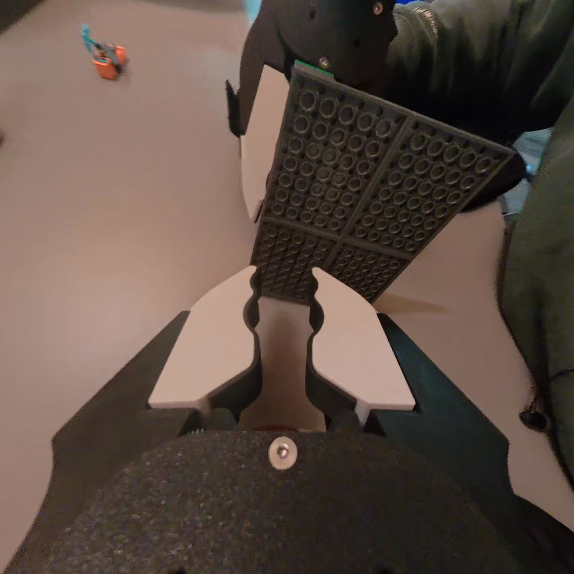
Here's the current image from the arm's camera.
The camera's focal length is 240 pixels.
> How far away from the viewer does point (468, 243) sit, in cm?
25.4cm.
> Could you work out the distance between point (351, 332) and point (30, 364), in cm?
18.6cm.
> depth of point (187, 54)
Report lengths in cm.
28.9cm.
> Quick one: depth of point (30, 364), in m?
0.142m.
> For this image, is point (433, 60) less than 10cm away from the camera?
No.
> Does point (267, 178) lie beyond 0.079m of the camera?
Yes.
